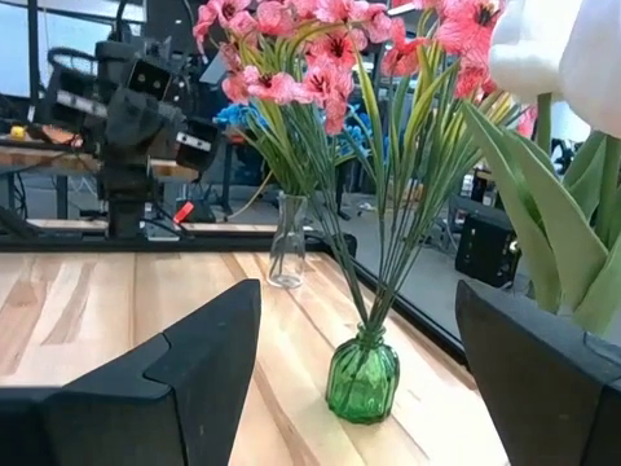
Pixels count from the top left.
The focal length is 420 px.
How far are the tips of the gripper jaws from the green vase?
11.4 inches
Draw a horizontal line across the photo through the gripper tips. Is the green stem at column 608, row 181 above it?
yes
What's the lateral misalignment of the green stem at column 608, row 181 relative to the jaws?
right: 3.2 inches
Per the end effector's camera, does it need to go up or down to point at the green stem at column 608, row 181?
up
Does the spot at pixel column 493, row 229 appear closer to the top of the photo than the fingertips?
yes
